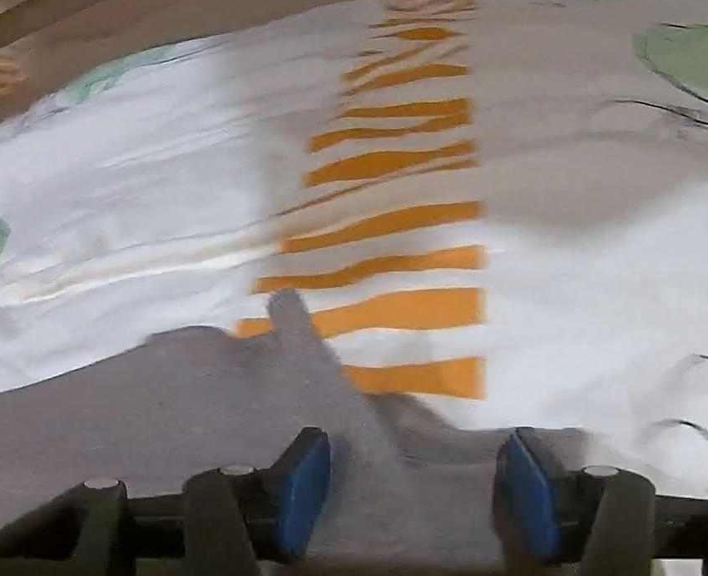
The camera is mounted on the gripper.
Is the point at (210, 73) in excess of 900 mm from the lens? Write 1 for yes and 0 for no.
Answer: 0
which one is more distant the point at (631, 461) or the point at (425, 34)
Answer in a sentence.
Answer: Seen from the camera, of the point at (631, 461) and the point at (425, 34) the further one is the point at (425, 34).
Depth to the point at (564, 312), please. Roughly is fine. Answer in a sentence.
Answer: The point at (564, 312) appears at a camera distance of 199 mm.
